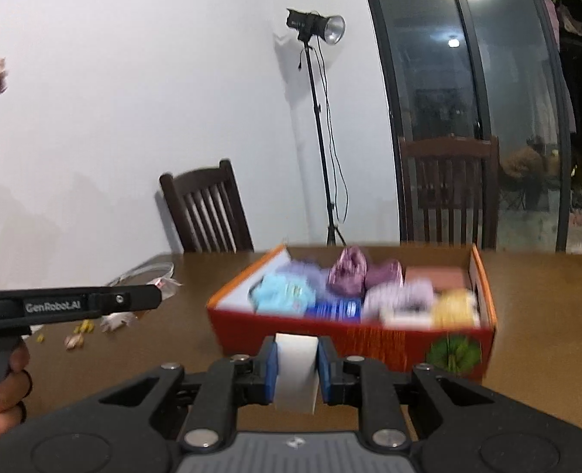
[request] What distance separates the point at [369, 379] from the camera? Answer in cm.
[reply] 8
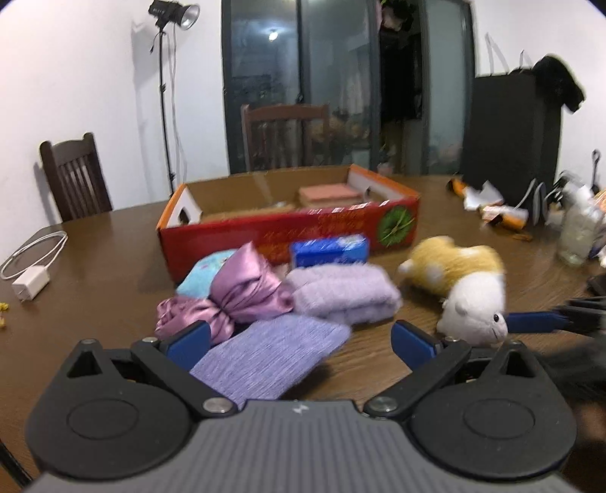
[request] What distance separates the point at [410, 63] from the camera? Answer in cm.
[reply] 249
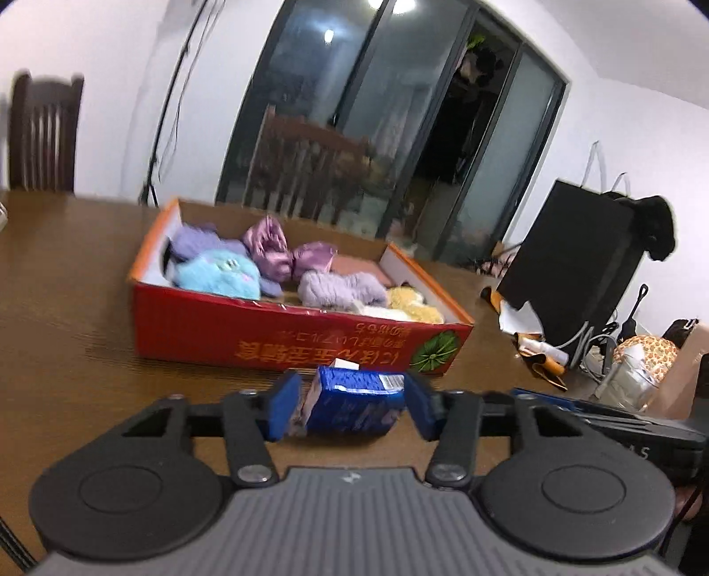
[request] What distance separates the point at [379, 388] from the camera? Answer in cm.
[reply] 23
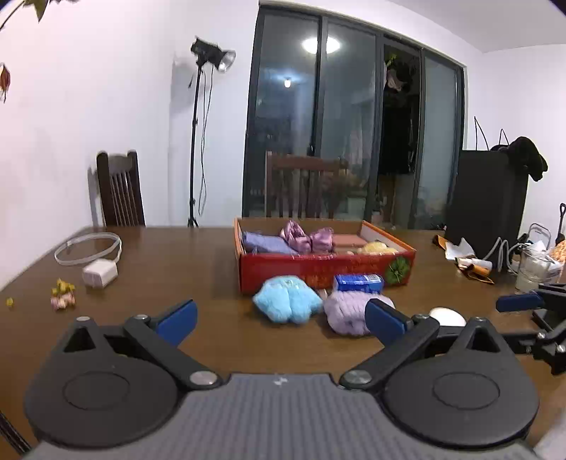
[request] What distance separates the point at [227, 112] from the camera? Answer in cm.
[reply] 184
